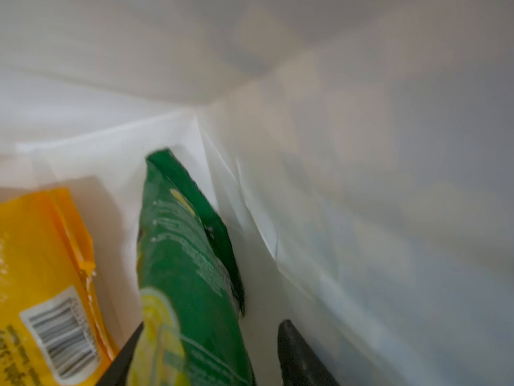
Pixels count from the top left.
Q: How much left-right adjustment before the fingers are lined up with the yellow-orange plastic packet at (10, 337), in centimeters? A rough figure will do. Answer in a sentence.
A: Lining my fingers up with the yellow-orange plastic packet at (10, 337) takes a sideways move of 9 cm left.
Q: How far does the camera sit from the green packet at (190, 363), in centimeters? A rough figure will do. Answer in a sentence.
A: From the lens, the green packet at (190, 363) is about 6 cm away.
Q: How far must I translate sideways so my jaws align with the green packet at (190, 363), in centimeters? A rough figure will do. Answer in a sentence.
A: Relative to the jaws, the side-to-side position of the green packet at (190, 363) is 1 cm left.
